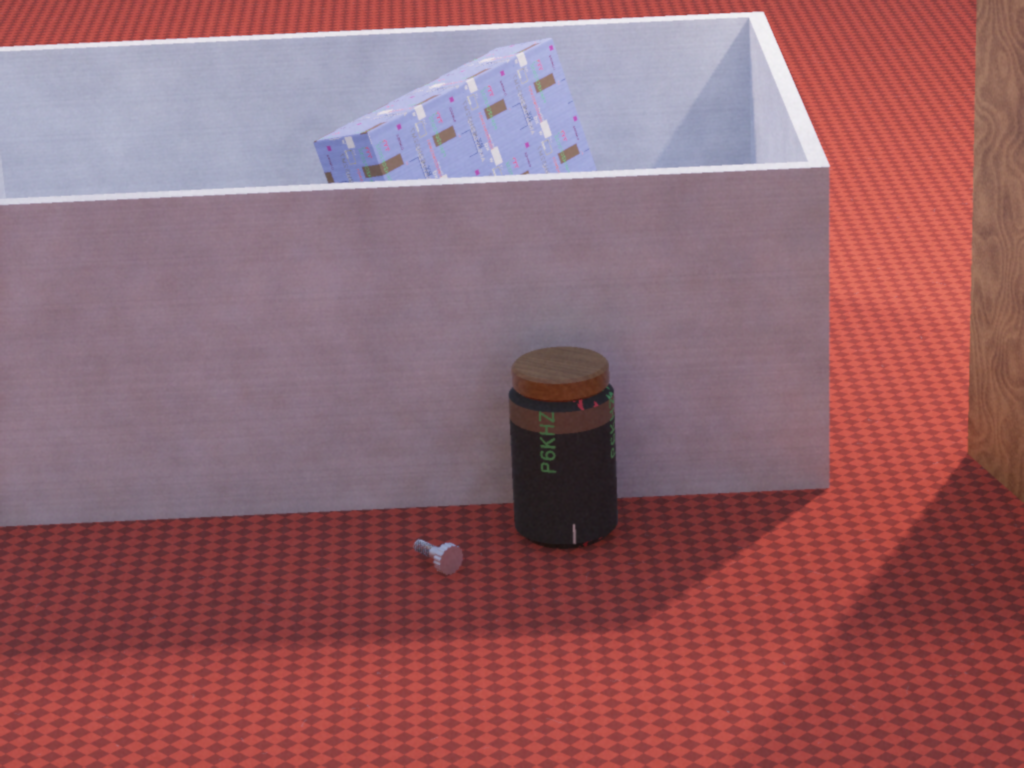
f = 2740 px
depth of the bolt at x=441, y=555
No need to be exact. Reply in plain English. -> The z-distance from the camera to the bolt at x=441, y=555 is 1.7 meters.
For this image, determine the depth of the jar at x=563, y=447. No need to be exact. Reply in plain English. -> Relative to the camera, the jar at x=563, y=447 sits at a depth of 1.7 meters.
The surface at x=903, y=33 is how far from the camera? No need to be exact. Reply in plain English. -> The z-distance from the camera to the surface at x=903, y=33 is 2.9 meters.
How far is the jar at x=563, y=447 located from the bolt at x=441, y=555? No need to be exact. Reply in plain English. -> The Euclidean distance from the jar at x=563, y=447 to the bolt at x=441, y=555 measures 0.1 meters.
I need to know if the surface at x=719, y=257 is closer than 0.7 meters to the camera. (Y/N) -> N
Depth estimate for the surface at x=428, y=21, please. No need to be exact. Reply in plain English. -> The surface at x=428, y=21 lies at roughly 3.0 meters from the camera.
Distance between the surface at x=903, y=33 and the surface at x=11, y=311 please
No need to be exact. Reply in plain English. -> As the crow flies, the surface at x=903, y=33 to the surface at x=11, y=311 is 1.4 meters.
